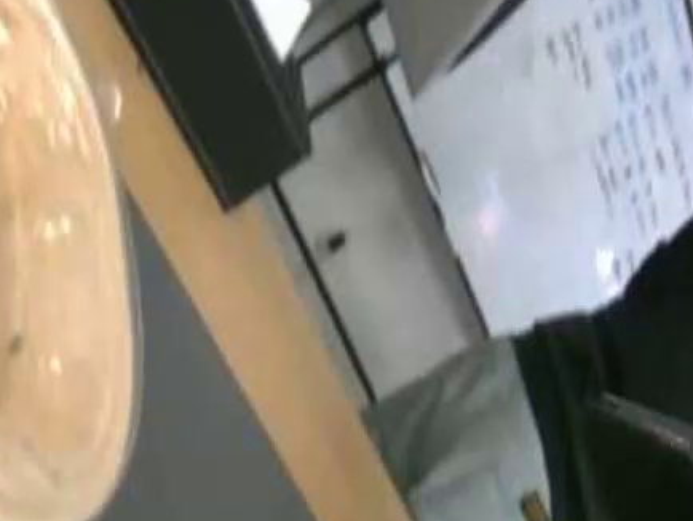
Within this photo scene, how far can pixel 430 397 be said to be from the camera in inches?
56.06

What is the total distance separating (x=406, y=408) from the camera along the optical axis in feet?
4.748

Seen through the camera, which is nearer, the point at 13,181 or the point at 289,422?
the point at 13,181

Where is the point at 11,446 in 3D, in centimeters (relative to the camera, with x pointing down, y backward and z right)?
(4.4, -22.9, -10.6)

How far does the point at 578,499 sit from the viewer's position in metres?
1.251

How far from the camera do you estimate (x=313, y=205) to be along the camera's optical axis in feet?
10.936

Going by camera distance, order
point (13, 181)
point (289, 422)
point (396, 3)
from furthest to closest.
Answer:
point (396, 3)
point (289, 422)
point (13, 181)

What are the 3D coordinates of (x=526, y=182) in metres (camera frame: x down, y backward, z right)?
(-0.205, -3.186, 0.659)

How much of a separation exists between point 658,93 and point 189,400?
284.7 centimetres

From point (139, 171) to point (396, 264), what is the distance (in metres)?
2.932

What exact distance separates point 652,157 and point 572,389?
2043mm

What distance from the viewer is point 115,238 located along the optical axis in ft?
1.089

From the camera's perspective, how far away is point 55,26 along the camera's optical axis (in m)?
0.336

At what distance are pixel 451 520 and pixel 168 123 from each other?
851 mm

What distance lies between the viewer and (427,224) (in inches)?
133.29

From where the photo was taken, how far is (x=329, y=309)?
11.490 ft

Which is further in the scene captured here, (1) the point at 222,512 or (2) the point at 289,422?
(2) the point at 289,422

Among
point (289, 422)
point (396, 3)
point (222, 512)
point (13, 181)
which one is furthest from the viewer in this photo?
point (396, 3)

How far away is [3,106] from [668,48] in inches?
117.24

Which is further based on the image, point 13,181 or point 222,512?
point 222,512

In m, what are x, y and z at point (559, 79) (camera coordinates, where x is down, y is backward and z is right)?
(-0.466, -3.025, 0.730)

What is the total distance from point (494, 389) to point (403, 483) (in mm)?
194

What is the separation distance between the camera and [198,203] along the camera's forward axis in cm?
66.3
